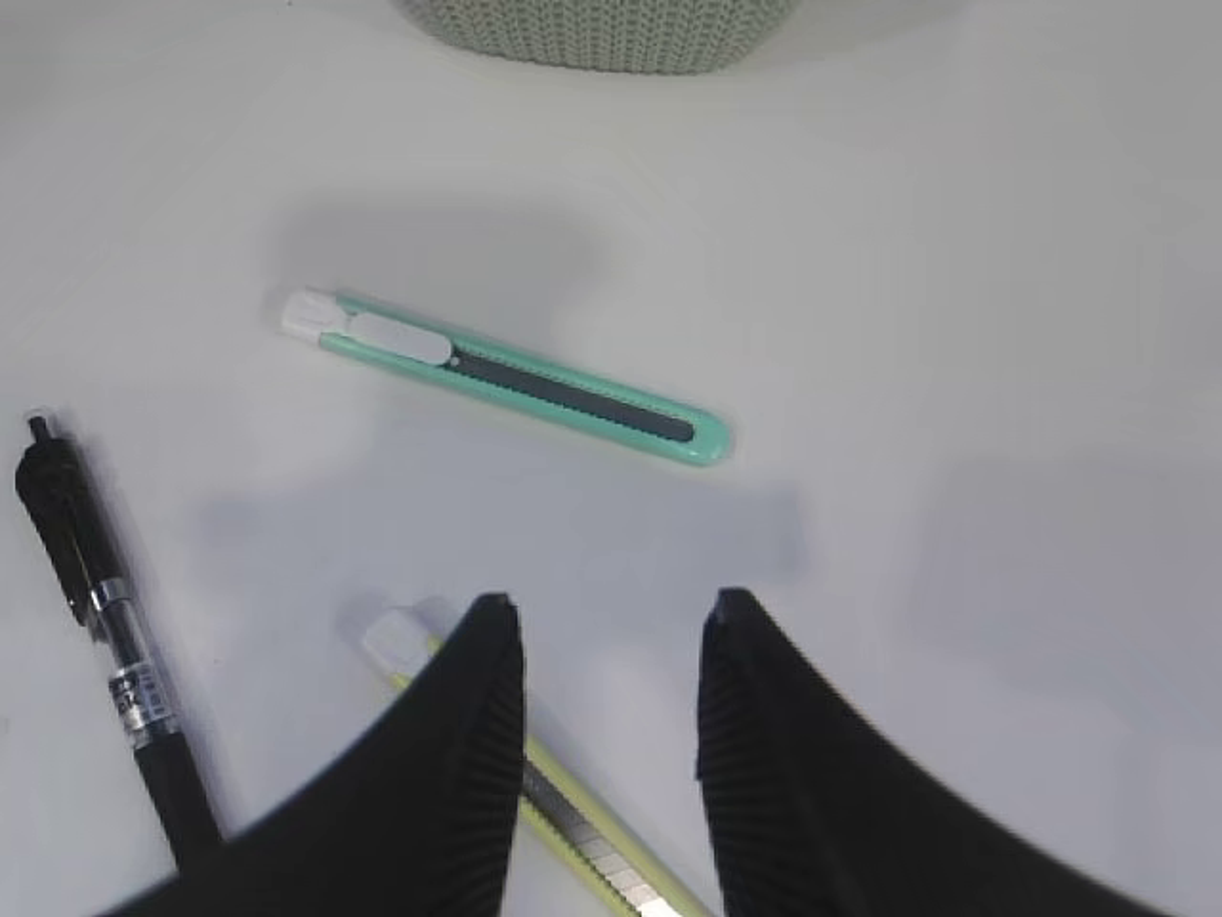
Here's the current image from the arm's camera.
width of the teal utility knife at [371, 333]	1.6 centimeters.
